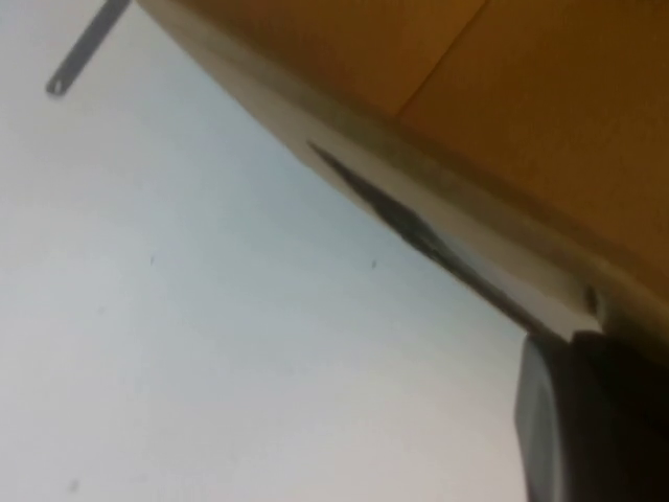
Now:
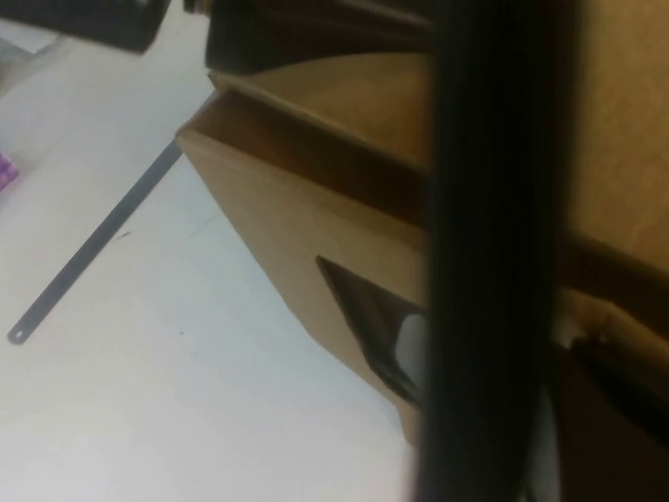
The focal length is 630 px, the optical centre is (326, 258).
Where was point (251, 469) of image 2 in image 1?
[328, 215]
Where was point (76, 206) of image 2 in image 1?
out of view
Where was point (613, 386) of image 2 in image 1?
on the gripper
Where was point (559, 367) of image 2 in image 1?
on the gripper
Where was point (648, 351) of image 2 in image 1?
on the gripper
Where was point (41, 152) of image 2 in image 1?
out of view
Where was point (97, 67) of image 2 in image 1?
out of view
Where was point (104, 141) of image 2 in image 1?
out of view
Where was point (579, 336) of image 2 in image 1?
on the gripper
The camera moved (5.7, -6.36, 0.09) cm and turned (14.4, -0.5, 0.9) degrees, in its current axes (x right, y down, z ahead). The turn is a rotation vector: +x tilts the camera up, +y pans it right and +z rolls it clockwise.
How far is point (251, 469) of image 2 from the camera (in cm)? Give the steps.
Match in image 1: (328, 215)
Lens distortion: small
Without the rotation = (328, 215) rotated by (-14.4, 0.5, -0.9) degrees = (334, 375)
Parallax in y = 375 - 469 = -94 px
Pixels from centre = 375 - 258 = 117 px
Depth = (focal length * move down - pixels from centre * move ahead) / parallax = (630 * (-6.36) - 117 * 0.09) / (-94) = (-4006.8 - 10.53) / (-94) = -4017.33 / (-94) = 42.7 cm
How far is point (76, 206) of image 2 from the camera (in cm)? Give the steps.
Match in image 1: out of view, so can't triangulate
Depth by eye: about 70.4 cm
